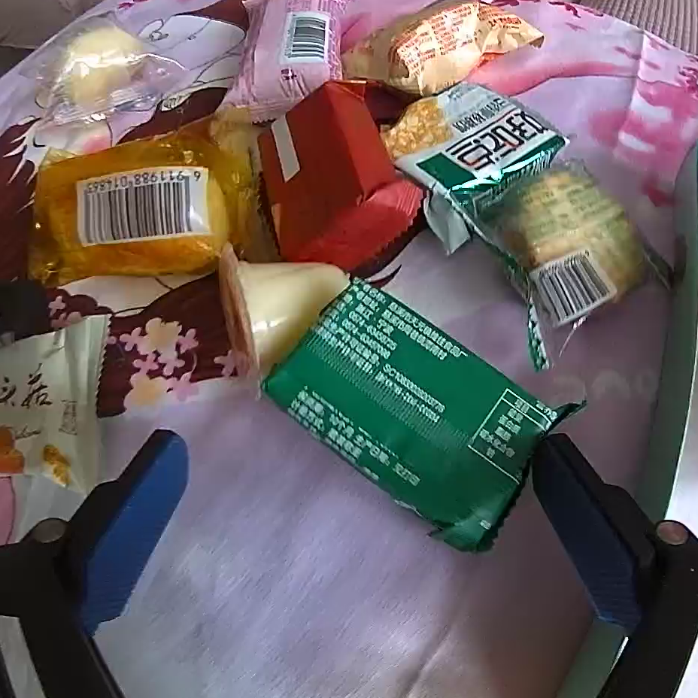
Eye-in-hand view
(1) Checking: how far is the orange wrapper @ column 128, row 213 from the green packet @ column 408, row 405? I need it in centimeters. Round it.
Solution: It's about 11 cm.
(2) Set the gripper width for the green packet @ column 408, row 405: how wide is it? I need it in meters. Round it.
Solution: Approximately 0.04 m.
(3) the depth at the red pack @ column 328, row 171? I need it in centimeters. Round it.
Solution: Roughly 14 cm from the viewpoint.
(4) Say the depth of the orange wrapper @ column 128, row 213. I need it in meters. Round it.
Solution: Looks like 0.14 m.
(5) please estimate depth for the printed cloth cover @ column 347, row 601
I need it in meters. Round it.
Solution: 0.11 m or so.
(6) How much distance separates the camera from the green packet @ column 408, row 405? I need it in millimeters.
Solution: Depth: 113 mm.
